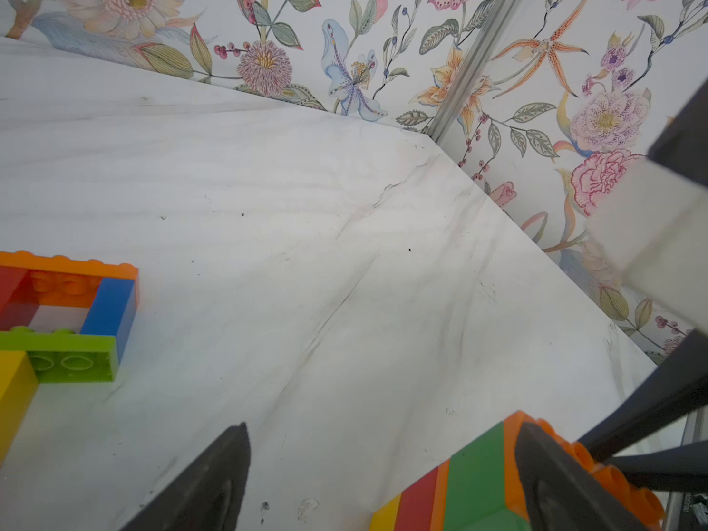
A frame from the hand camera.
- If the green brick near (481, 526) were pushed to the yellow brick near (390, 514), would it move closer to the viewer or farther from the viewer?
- Farther.
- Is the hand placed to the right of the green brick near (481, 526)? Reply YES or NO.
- NO.
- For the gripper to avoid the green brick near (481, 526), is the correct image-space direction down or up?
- Up.
